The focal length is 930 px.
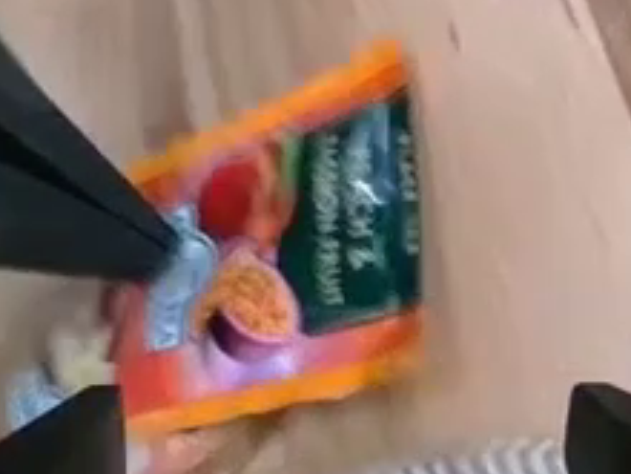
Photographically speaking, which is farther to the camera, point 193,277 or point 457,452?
point 193,277

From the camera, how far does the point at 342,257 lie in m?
0.166

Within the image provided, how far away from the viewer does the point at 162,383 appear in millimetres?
182

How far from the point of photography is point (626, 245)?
14.0 cm

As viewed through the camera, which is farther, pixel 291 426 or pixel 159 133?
pixel 159 133

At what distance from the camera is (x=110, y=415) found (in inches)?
3.80

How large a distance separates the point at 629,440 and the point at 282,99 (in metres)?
0.114

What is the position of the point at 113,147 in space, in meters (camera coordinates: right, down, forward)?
(-0.049, -0.021, 0.221)

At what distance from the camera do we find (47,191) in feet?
0.582

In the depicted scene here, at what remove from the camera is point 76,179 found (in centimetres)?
17.8

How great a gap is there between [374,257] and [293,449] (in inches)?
1.49

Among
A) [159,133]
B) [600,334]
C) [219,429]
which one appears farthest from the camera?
[159,133]

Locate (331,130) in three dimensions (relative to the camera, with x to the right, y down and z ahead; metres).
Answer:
(0.003, -0.020, 0.176)

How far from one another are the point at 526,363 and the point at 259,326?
0.168 ft

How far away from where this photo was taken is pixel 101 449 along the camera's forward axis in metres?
0.091

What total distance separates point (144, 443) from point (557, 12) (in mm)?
114

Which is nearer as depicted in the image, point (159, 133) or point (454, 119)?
point (454, 119)

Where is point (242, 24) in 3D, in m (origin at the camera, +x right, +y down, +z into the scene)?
(-0.016, -0.046, 0.203)

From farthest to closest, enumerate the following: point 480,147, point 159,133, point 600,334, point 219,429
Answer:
point 159,133, point 219,429, point 480,147, point 600,334

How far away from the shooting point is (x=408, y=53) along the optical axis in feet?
0.569

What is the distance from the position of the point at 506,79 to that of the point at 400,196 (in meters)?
0.027

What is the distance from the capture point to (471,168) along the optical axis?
159mm

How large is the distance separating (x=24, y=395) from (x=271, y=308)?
8.2 centimetres
